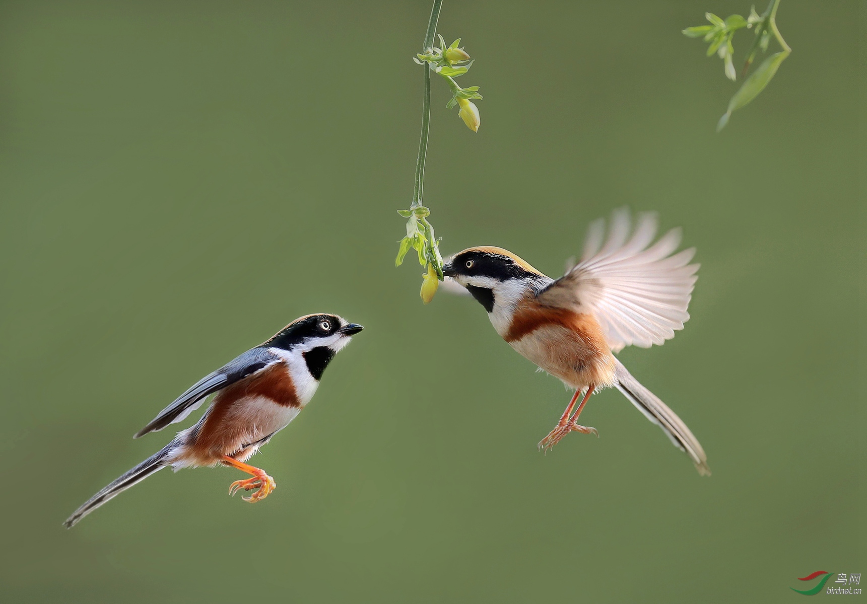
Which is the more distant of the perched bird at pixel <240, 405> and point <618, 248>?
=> the perched bird at pixel <240, 405>
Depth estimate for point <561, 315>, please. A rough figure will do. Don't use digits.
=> three hundred millimetres
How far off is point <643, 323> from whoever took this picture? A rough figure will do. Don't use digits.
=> two hundred eighty-six millimetres
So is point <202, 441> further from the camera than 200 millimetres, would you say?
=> yes
